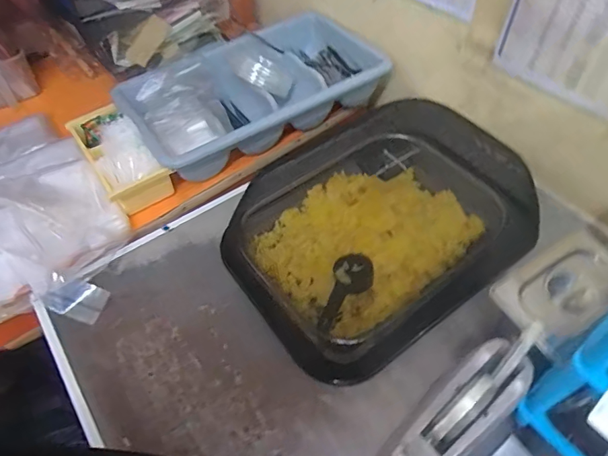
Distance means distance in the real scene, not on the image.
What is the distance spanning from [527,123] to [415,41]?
0.953 ft

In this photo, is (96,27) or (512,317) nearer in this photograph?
(512,317)

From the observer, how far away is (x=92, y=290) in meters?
0.633

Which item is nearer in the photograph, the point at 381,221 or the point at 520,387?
the point at 520,387

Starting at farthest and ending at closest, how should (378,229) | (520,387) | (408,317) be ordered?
(378,229) > (408,317) > (520,387)

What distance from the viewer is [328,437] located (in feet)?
1.772

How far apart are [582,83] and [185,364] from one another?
2.261 feet

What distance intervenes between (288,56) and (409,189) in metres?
0.404

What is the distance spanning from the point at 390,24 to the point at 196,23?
40.1 cm

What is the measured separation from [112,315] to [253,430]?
0.255 metres

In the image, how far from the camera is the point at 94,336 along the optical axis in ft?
2.003

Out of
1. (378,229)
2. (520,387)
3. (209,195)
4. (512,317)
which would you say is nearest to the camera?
(520,387)

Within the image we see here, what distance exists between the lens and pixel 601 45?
23.91 inches

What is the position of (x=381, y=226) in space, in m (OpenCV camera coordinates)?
(0.121, -0.003, 0.701)

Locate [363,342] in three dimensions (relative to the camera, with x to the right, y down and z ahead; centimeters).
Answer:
(7.7, 14.8, 58.3)

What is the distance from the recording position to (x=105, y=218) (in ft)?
2.317

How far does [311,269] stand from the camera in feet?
2.159

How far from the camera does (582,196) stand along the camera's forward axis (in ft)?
2.458

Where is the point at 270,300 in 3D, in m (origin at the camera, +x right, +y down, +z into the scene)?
(-0.047, 0.102, 0.633)

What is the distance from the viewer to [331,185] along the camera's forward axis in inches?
27.72

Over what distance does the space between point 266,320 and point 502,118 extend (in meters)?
0.542

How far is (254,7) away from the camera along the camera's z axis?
1.145 metres

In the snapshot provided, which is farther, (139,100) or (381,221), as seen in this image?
(139,100)
